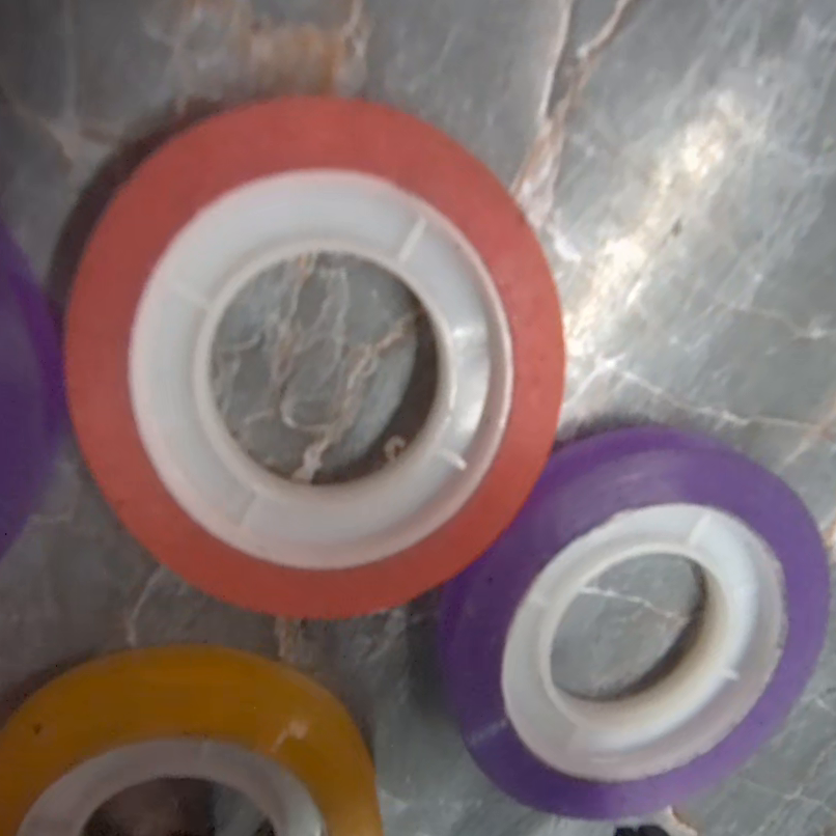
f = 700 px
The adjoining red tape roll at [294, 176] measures 5 centimetres across.
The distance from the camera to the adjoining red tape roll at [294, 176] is 7 centimetres.
